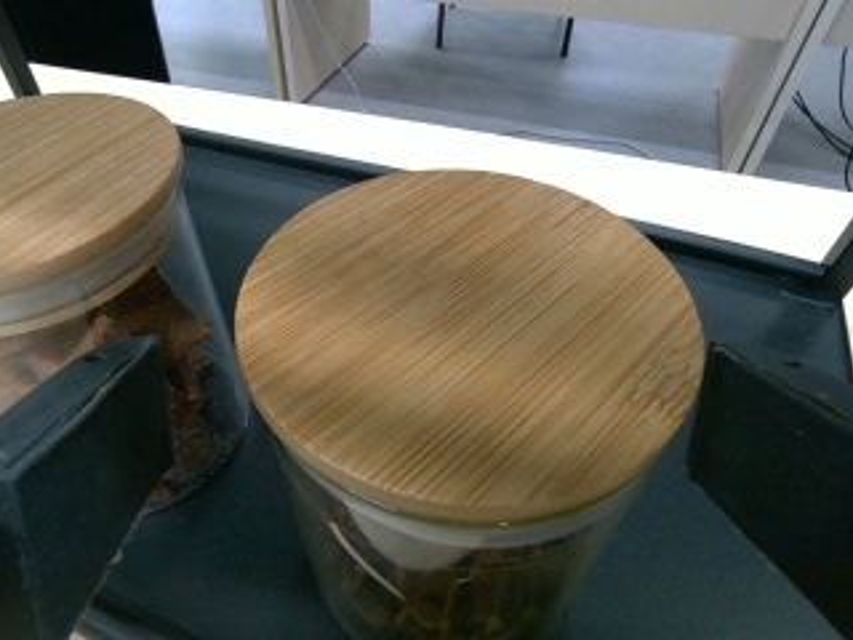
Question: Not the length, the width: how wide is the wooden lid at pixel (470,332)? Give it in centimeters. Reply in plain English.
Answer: Around 6.4 cm, I'd say.

